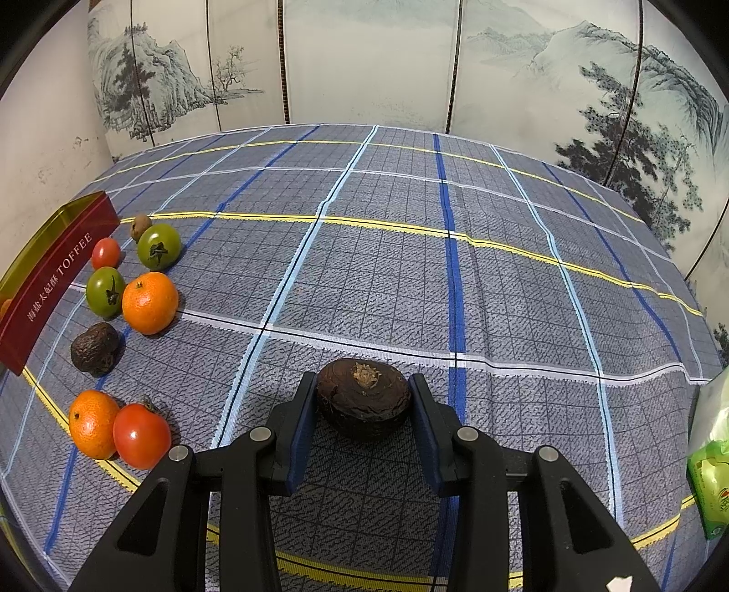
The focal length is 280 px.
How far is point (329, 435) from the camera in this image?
0.368 ft

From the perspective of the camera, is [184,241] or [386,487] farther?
[184,241]

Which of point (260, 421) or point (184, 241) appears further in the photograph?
point (184, 241)

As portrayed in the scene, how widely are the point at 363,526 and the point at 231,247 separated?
0.649 feet

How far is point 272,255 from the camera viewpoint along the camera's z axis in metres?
0.188

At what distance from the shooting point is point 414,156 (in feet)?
1.050

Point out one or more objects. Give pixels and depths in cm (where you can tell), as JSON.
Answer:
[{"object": "green packet", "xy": [712, 465]}, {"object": "small red tomato", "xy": [106, 253]}, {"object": "little brown fruit", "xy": [140, 227], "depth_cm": 19.8}, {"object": "folding screen", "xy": [365, 64]}, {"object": "green tomato", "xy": [105, 292]}, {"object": "blue-grey checked tablecloth", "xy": [410, 273], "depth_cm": 17.6}]

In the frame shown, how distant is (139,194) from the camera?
11.43 inches

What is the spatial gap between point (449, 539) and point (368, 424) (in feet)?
0.208

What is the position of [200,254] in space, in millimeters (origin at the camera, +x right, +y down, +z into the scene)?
(-126, -43, 191)

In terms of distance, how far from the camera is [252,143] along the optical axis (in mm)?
376

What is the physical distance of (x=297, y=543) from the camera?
8.1 cm

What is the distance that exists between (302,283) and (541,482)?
0.157m

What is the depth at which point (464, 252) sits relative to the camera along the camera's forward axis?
191mm

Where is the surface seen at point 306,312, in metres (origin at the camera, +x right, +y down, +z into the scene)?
(-0.031, 0.002, 0.156)

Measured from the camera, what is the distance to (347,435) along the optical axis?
10.0cm

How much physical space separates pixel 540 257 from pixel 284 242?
0.204 m

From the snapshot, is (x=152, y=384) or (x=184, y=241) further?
(x=184, y=241)
